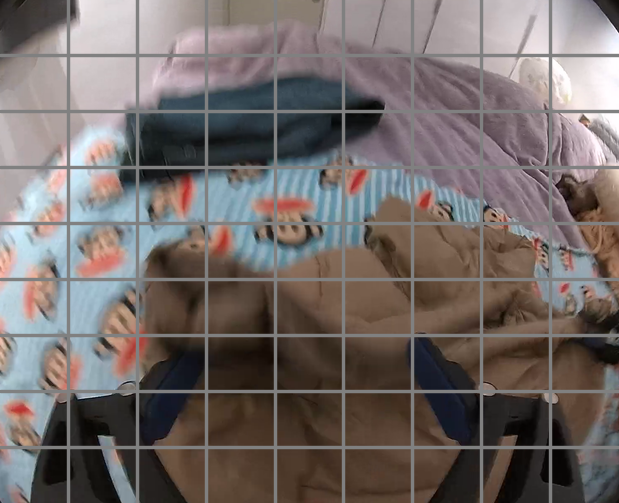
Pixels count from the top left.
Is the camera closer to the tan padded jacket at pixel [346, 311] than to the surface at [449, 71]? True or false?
True.
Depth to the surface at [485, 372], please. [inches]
6.9
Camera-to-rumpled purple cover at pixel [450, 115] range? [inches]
23.0
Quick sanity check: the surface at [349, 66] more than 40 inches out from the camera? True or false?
False.
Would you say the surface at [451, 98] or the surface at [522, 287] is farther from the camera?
surface at [451, 98]
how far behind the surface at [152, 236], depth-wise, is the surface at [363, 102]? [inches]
5.4
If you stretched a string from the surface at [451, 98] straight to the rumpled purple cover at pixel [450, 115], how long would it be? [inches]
4.0
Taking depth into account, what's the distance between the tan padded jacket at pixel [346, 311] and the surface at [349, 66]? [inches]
26.1
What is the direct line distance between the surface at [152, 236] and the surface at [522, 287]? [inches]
17.2
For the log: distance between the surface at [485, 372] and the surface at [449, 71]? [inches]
36.2
